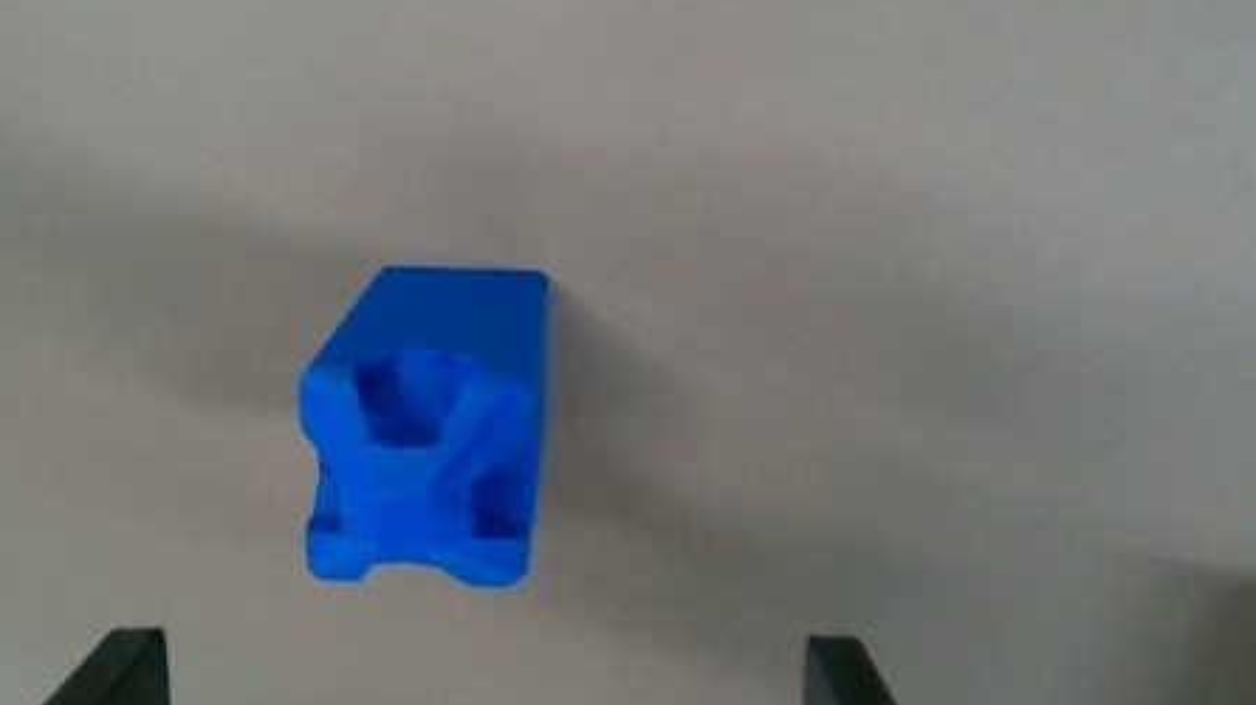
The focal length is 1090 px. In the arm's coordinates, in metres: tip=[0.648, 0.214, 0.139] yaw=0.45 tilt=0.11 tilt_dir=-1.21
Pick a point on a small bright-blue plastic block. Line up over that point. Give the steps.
Small bright-blue plastic block: at (427, 387)
Going straight down, the gripper lands at: (529, 451)
Offset right in the picture: about -0.021 m
Offset up in the picture: about 0.012 m
Picture right, in the arm's axes = (cos(yaw), sin(yaw)) = (cos(0.45), sin(0.45)) = (0.900, 0.435)
Picture up, in the arm's axes = (-sin(yaw), cos(yaw)) = (-0.435, 0.900)
Move = offset right * picture right + offset up * picture up = -0.021 * (0.900, 0.435) + 0.012 * (-0.435, 0.900) = (-0.024, 0.002) m
Goal = tip + move = (0.648, 0.214) + (-0.024, 0.002) = (0.624, 0.216) m
Length of the move = sqrt((-0.024)^2 + 0.002^2) = 0.024 m
Lined up to begin with (within 0.02 m)? 0.024 >= 0.02, so no
